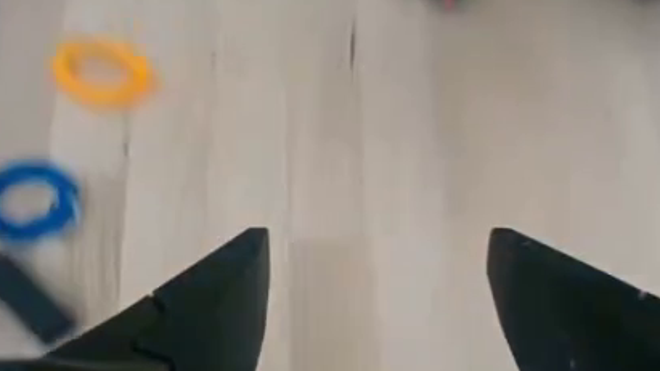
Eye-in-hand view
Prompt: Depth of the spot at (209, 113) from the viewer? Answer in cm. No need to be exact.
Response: 32

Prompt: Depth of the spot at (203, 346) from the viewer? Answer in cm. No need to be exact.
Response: 7

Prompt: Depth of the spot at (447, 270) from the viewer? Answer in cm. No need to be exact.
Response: 30

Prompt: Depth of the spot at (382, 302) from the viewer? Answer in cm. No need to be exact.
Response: 29

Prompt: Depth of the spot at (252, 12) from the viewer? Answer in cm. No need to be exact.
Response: 34

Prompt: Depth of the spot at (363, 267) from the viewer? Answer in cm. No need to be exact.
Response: 30

